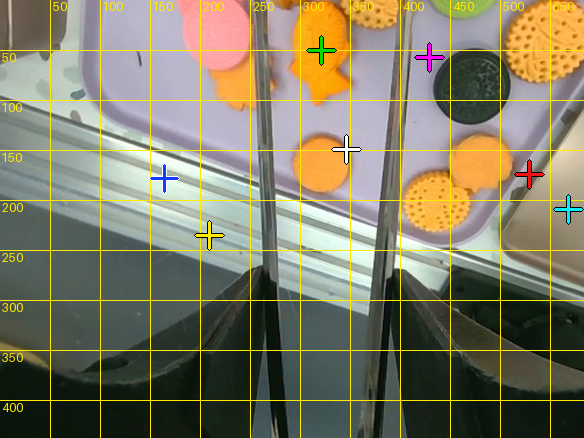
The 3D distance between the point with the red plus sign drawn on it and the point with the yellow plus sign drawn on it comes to 25.4 centimetres.
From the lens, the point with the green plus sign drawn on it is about 28.0 centimetres away.
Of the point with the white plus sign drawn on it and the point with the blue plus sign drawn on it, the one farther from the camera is the point with the blue plus sign drawn on it.
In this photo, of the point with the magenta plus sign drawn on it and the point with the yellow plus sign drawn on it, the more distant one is the point with the yellow plus sign drawn on it.
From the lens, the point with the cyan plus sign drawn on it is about 31.4 centimetres away.
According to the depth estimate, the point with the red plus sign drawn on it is 30.9 centimetres from the camera.
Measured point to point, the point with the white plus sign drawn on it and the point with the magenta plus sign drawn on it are 8.2 centimetres apart.
